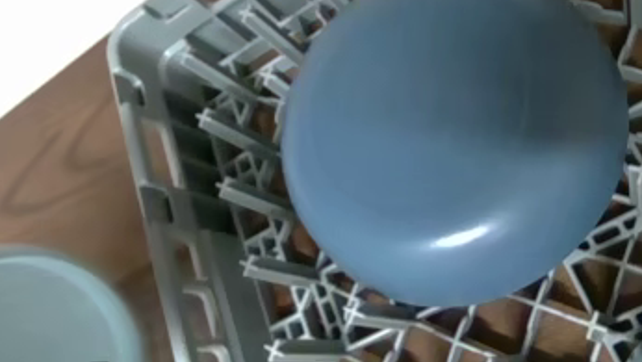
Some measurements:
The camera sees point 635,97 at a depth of 34.2 cm.
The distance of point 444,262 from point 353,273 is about 5.6 cm.
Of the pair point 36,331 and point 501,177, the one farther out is point 501,177.
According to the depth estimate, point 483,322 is 36.3 cm from the camera.
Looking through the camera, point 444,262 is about 29.1 cm away.
